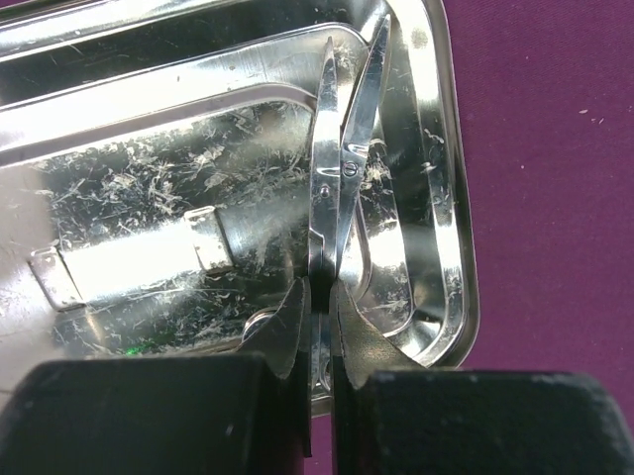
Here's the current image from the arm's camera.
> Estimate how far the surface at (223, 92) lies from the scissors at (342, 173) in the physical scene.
48 millimeters
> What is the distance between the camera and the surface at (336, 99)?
127 millimeters
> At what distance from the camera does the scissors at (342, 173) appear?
133 millimeters
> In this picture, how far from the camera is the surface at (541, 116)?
141 millimeters
